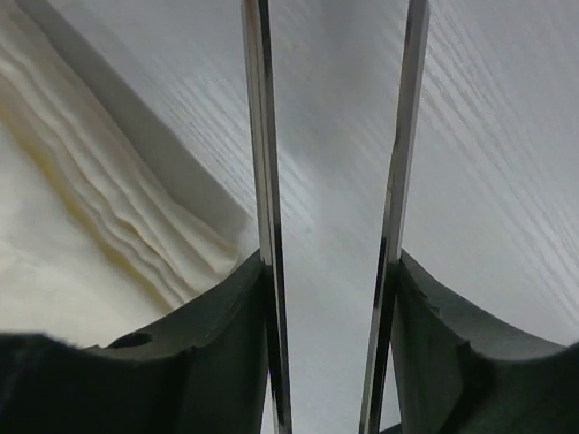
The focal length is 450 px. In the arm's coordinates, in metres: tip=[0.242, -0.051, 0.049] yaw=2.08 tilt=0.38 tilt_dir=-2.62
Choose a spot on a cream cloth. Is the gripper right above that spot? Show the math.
Cream cloth: at (84, 251)
Going straight down, the gripper lands at: (331, 195)
Offset right in the picture ≈ -0.089 m
Offset up in the picture ≈ -0.008 m
Picture right, in the arm's axes = (cos(yaw), sin(yaw)) = (cos(2.08), sin(2.08)) = (-0.487, 0.873)
Picture up, in the arm's axes = (-sin(yaw), cos(yaw)) = (-0.873, -0.487)
Move = offset right × picture right + offset up × picture up = -0.089 × (-0.487, 0.873) + (-0.008) × (-0.873, -0.487) = (0.050, -0.074) m
Goal = tip + move = (0.242, -0.051) + (0.050, -0.074) = (0.292, -0.125) m
Length of the move = √(0.050² + (-0.074)²) = 0.089 m
Lined up (within 0.02 m)? 0.089 ≥ 0.02, so no
